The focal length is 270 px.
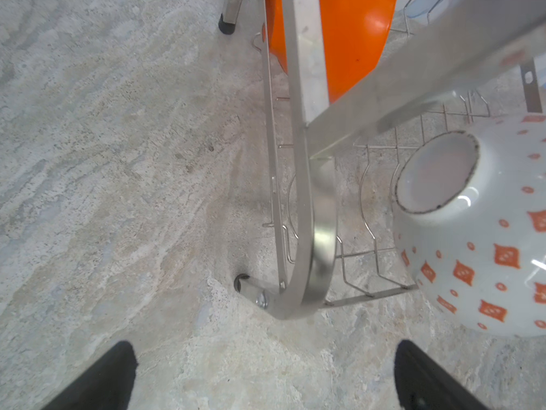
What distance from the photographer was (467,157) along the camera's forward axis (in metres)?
0.132

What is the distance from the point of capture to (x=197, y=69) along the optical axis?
0.806ft

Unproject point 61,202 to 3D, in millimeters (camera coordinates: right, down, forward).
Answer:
(-158, -2, 198)

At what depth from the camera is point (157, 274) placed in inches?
8.54

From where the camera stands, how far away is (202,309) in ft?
0.745

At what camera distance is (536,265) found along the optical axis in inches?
4.51

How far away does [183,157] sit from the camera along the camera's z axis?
0.766 feet

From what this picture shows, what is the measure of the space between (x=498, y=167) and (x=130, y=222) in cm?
23.3

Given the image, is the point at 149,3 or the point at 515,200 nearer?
the point at 515,200

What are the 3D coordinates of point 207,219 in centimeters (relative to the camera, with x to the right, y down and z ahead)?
(-5.8, 1.2, 23.6)

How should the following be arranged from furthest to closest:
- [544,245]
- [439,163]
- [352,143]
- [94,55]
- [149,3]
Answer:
[149,3] → [94,55] → [439,163] → [544,245] → [352,143]

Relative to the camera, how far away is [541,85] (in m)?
0.451

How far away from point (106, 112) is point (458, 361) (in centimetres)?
43.3

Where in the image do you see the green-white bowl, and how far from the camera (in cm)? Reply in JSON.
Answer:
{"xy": [513, 224], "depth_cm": 11.8}

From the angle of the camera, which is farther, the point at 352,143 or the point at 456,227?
the point at 456,227

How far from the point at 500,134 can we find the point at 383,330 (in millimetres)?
219

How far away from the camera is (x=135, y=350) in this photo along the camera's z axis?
0.206 m

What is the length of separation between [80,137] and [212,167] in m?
0.104
